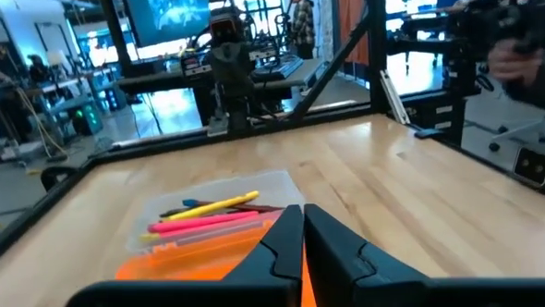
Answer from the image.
> What's the distance to the point at column 442, row 202 from the camera position, in millimeters?
377
> Is the point at column 241, row 198 farther from the camera than the point at column 98, row 84? True or false?
False
> Can you tell how far the point at column 117, row 239 is from the camera, in millimeters?
413
> Need depth of the point at column 160, row 209 from the camera. Report lengths in millimeters.
447
> Can you tell me whether the point at column 146, row 82 or the point at column 37, row 301 is closer to the camera?
point at column 37, row 301
